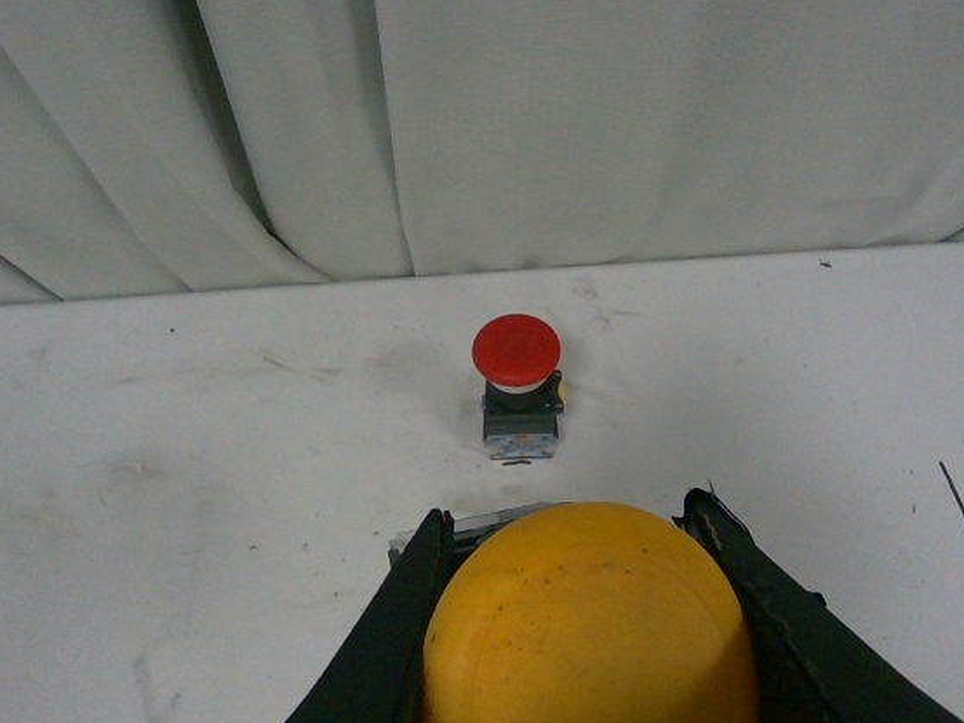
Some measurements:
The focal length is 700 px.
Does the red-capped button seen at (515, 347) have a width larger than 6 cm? No.
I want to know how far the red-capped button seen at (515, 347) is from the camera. It's 29.9 cm away.
